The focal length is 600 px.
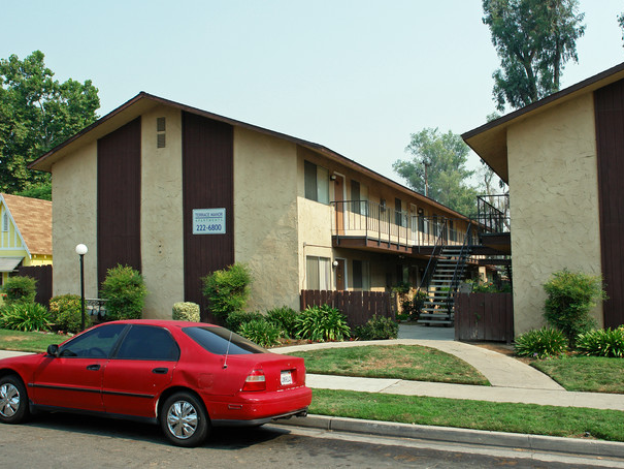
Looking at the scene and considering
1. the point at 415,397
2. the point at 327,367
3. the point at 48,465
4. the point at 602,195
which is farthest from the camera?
the point at 602,195

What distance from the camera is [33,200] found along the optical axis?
33.8 meters

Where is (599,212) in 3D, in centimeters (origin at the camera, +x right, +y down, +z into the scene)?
(684, -53, 1409)

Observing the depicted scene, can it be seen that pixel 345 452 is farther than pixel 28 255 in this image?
No

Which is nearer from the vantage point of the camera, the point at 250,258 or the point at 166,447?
the point at 166,447

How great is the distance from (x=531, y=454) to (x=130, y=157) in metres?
17.3

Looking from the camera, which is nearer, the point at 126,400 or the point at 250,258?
the point at 126,400

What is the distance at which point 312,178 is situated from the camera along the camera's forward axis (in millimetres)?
19204

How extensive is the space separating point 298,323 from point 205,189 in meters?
5.59

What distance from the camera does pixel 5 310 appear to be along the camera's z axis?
65.6ft

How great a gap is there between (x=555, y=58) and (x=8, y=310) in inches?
1250

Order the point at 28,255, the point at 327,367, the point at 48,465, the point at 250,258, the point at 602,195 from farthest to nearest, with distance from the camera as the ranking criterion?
the point at 28,255 > the point at 250,258 > the point at 602,195 > the point at 327,367 > the point at 48,465

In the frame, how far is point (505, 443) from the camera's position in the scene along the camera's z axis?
7.05 m

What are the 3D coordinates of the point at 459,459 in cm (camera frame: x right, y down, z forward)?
(163, 248, 657)

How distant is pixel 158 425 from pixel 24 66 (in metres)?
52.8

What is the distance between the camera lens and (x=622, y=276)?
544 inches

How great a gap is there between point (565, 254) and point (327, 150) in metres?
7.28

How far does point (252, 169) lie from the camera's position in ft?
61.2

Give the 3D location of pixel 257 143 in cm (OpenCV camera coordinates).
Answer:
(-171, -286, 1867)

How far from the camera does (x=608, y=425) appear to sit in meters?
7.24

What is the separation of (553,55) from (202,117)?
24.9 meters

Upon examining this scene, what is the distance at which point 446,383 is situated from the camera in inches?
412

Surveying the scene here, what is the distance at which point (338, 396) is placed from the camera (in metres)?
9.26
